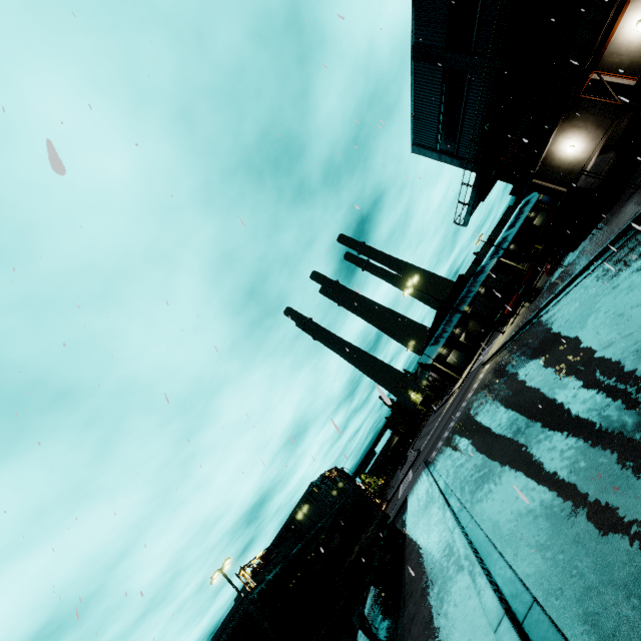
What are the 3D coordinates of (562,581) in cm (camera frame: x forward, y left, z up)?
(439, -332, -358)

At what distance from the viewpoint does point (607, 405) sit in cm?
597

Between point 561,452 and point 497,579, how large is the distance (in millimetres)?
2753

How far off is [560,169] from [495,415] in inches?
769

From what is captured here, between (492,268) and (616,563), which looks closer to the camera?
(616,563)

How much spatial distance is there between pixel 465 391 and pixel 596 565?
3551 centimetres

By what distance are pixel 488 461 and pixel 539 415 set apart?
310cm

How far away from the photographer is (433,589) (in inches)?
315

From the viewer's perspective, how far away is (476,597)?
573 cm

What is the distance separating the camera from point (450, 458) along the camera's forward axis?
19.2 m

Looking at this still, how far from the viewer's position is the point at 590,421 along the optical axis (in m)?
6.21

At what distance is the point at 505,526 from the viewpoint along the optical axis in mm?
7008

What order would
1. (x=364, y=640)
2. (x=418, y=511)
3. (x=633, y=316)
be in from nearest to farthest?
(x=633, y=316) → (x=364, y=640) → (x=418, y=511)

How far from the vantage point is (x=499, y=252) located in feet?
225

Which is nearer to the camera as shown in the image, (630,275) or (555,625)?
(555,625)

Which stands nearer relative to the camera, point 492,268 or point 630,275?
point 630,275

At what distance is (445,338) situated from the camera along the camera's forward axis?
58781mm

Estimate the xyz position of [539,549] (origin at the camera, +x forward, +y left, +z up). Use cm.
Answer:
(533, -364, -380)

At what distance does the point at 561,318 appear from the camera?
1337 cm

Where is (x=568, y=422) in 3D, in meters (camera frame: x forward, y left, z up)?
(7.09, -5.48, -2.25)

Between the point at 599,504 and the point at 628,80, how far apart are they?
22772 millimetres

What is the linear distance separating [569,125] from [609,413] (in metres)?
22.6

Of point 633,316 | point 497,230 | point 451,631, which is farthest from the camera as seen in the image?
point 497,230
